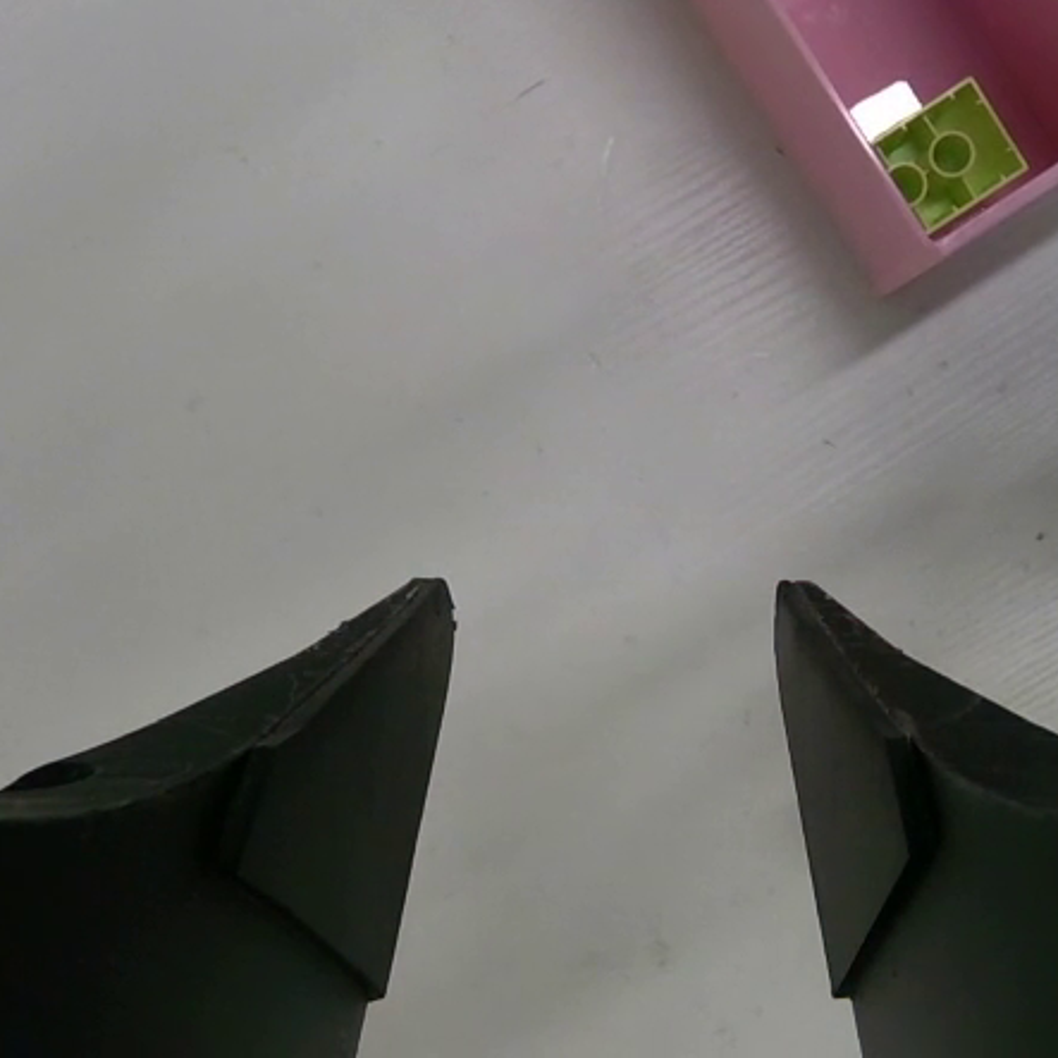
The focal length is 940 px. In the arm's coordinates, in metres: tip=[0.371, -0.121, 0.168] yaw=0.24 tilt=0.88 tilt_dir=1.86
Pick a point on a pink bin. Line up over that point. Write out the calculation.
Pink bin: at (839, 8)
Spot straight below the gripper: (653, 543)
Error right in the picture ≈ 0.060 m
Error up in the picture ≈ 0.166 m
Picture right, in the arm's axes = (cos(yaw), sin(yaw)) = (cos(0.24), sin(0.24)) = (0.971, 0.238)
Picture up, in the arm's axes = (-sin(yaw), cos(yaw)) = (-0.238, 0.971)
Move = error right · picture right + error up · picture up = 0.060 · (0.971, 0.238) + 0.166 · (-0.238, 0.971) = (0.019, 0.175) m
Target = tip + move = (0.371, -0.121) + (0.019, 0.175) = (0.390, 0.054) m
Length of the move = √(0.019² + 0.175²) = 0.176 m
Lined up to begin with (within 0.02 m)? 0.176 ≥ 0.02, so no
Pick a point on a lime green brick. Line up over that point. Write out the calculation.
Lime green brick: at (951, 156)
Spot straight below the gripper: (653, 543)
Error right in the picture ≈ 0.090 m
Error up in the picture ≈ 0.115 m
Picture right, in the arm's axes = (cos(yaw), sin(yaw)) = (cos(0.24), sin(0.24)) = (0.971, 0.238)
Picture up, in the arm's axes = (-sin(yaw), cos(yaw)) = (-0.238, 0.971)
Move = error right · picture right + error up · picture up = 0.090 · (0.971, 0.238) + 0.115 · (-0.238, 0.971) = (0.060, 0.133) m
Target = tip + move = (0.371, -0.121) + (0.060, 0.133) = (0.431, 0.012) m
Length of the move = √(0.060² + 0.133²) = 0.146 m
Lined up to begin with (within 0.02 m)? 0.146 ≥ 0.02, so no
